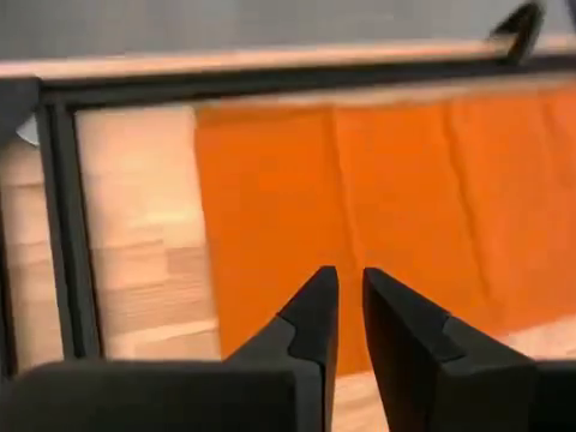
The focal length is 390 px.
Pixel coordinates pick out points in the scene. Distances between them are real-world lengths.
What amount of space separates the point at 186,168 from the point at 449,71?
0.257 meters

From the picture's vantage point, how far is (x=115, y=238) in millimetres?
305

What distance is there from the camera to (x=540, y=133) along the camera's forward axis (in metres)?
0.360

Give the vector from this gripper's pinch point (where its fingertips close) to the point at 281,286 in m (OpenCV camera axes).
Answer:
(-0.024, 0.036, 0.206)

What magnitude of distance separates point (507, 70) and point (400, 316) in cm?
38.6

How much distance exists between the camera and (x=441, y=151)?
1.132 ft

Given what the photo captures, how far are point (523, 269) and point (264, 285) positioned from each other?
237mm

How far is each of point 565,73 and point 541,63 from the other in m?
0.030

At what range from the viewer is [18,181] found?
0.302m

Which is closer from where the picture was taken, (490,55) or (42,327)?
(42,327)

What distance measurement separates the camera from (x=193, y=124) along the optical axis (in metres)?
0.323

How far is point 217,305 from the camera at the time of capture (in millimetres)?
307

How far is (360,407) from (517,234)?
0.210 meters

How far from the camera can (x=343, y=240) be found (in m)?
0.324

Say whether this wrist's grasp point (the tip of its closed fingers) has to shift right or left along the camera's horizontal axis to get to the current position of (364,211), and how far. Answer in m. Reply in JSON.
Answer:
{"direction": "right", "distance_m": 0.046}

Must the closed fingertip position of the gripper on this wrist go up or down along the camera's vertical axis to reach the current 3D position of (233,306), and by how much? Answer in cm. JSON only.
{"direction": "down", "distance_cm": 5.1}

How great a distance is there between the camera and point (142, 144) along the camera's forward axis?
316 millimetres

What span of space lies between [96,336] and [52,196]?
0.107 metres

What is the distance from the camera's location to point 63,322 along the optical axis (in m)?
0.285

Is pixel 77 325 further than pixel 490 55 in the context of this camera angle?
No

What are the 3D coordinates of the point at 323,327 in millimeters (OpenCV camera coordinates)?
(6, 20, 69)

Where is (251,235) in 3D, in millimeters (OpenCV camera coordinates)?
(-29, 16, 316)

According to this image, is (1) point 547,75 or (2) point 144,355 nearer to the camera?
(2) point 144,355

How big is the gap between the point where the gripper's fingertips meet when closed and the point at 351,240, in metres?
0.219

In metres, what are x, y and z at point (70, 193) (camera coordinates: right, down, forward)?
(-0.160, -0.016, 0.300)
